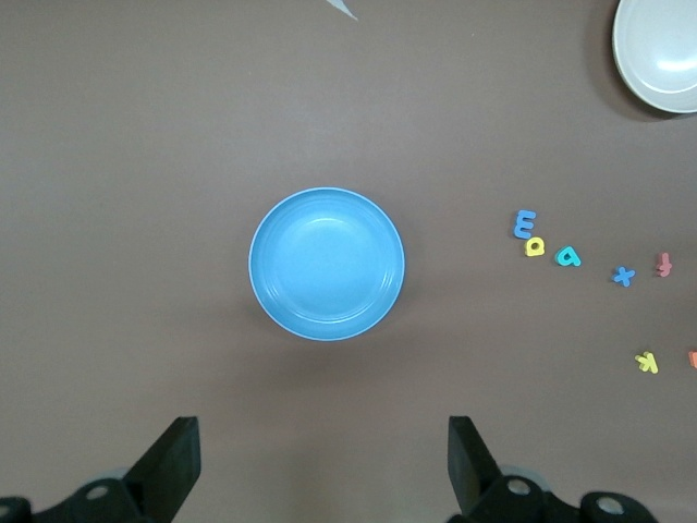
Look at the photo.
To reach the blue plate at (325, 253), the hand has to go left.
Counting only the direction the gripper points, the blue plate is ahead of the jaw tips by 393 millimeters.
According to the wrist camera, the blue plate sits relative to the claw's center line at 45 millimeters up.
